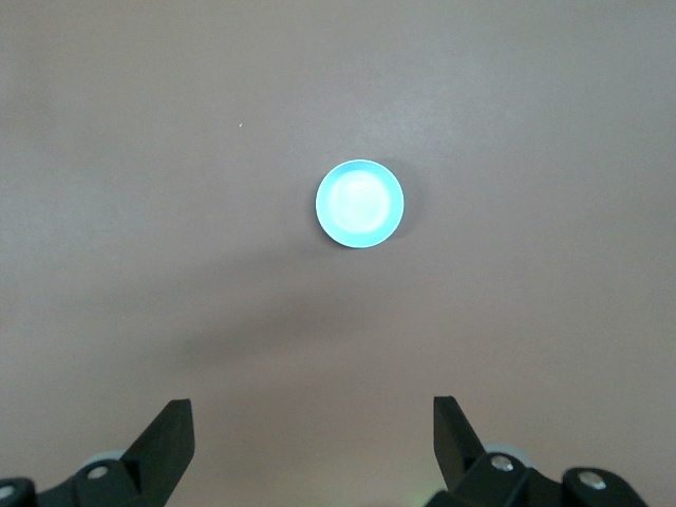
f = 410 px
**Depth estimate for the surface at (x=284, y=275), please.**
24.6 in

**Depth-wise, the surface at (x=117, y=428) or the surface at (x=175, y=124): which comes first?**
the surface at (x=175, y=124)

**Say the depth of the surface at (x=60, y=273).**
24.7 in

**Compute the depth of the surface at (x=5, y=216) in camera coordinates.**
24.0 in

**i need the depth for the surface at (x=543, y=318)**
24.9 in

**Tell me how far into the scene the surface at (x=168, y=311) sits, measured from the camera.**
25.1 in

